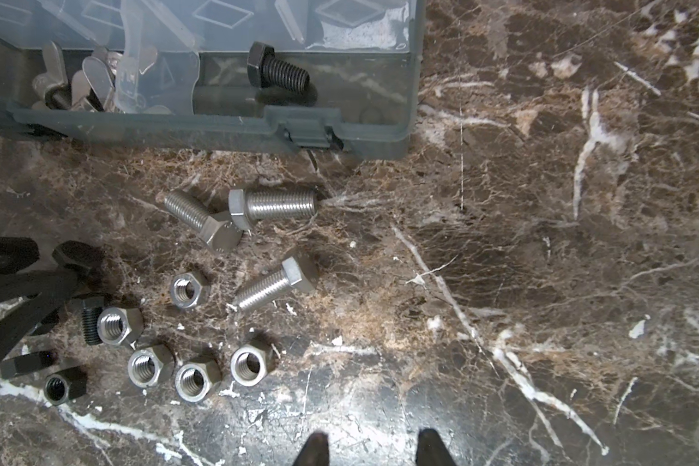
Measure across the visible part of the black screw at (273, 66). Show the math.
Real size ≈ 3.5 cm
Edges: (247, 63), (307, 71)
Size in pixels = √((307 - 247)² + (71 - 63)²) = 61 px
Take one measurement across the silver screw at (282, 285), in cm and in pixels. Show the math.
Real size ≈ 5.1 cm
Edges: (249, 311), (313, 263)
Size in pixels = √((313 - 249)² + (311 - 263)²) = 80 px
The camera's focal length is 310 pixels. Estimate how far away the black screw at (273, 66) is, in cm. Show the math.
Distance from the camera = focal length × real size / size in pixels = 310 × 3.5 / 61 = 17.8 cm
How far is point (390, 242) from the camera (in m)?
0.196
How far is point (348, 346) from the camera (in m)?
0.199
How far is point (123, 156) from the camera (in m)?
0.222
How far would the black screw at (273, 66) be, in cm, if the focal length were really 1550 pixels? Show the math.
Distance from the camera = focal length × real size / size in pixels = 1550 × 3.5 / 61 = 88.9 cm
